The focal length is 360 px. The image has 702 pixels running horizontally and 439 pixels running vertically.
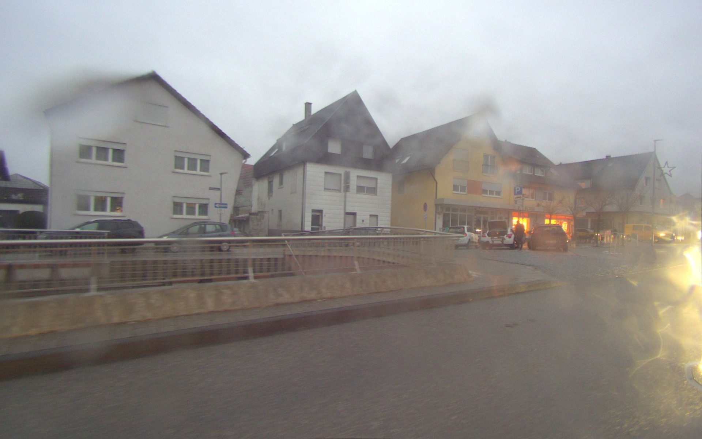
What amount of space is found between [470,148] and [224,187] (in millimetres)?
24280

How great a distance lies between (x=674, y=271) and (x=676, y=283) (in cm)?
261

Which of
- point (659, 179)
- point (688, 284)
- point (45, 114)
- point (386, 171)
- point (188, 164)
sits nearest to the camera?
point (688, 284)

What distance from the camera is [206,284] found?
13.1m

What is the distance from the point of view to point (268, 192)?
35.9 meters

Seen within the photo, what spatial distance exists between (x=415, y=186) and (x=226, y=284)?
25950 mm

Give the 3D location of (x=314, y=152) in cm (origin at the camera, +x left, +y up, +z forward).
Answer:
(317, 535, 2881)

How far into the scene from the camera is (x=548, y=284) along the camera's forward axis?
839 centimetres

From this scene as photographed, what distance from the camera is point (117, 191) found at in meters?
20.9

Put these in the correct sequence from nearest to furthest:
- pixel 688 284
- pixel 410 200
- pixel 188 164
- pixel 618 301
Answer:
pixel 618 301 → pixel 688 284 → pixel 188 164 → pixel 410 200

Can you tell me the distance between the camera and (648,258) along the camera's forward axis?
14.1 meters

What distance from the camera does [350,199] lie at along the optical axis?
1222 inches

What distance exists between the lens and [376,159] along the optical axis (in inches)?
1265

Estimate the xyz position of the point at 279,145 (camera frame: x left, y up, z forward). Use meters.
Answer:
(6.98, 7.00, 34.07)

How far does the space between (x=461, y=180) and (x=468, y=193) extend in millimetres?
1577

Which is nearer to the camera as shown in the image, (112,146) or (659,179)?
(112,146)

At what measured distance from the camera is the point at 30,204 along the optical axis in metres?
22.0

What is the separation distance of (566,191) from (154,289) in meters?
47.0

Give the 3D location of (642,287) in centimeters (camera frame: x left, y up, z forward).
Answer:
(-659, -142, 821)

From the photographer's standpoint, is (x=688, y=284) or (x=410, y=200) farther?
(x=410, y=200)

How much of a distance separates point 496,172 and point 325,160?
779 inches

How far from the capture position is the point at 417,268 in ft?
24.3

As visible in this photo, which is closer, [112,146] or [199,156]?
[112,146]
